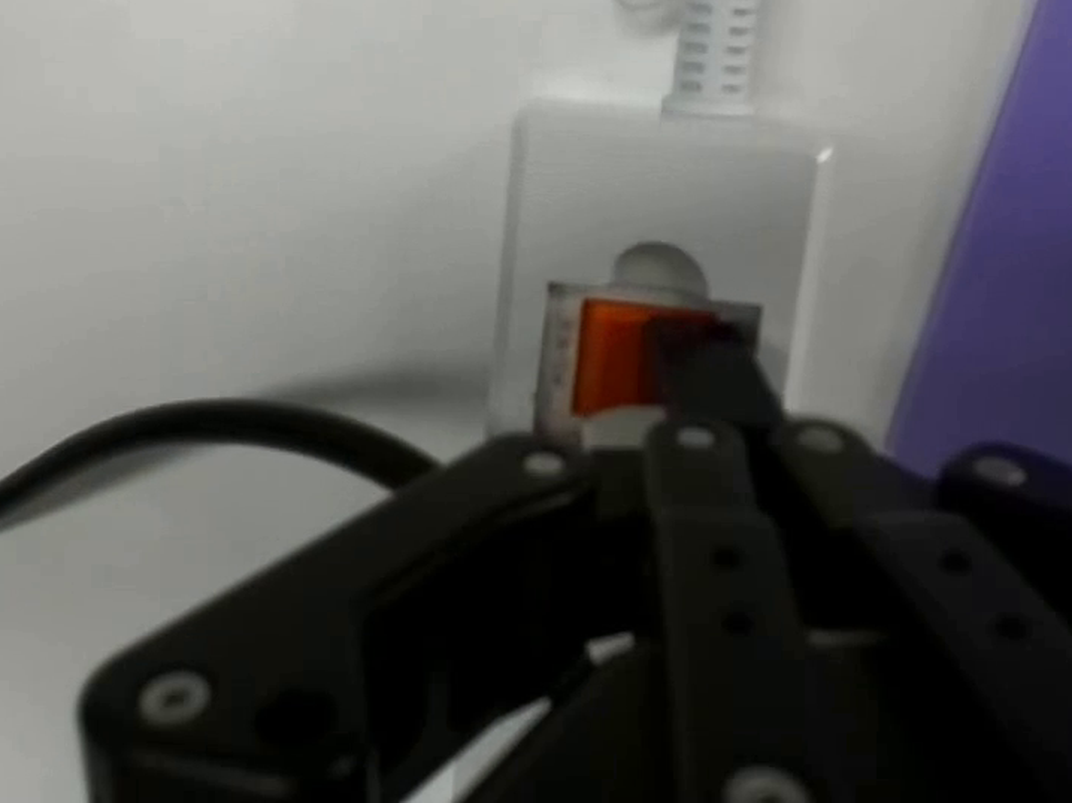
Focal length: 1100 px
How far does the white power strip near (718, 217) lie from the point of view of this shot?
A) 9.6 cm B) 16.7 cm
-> B
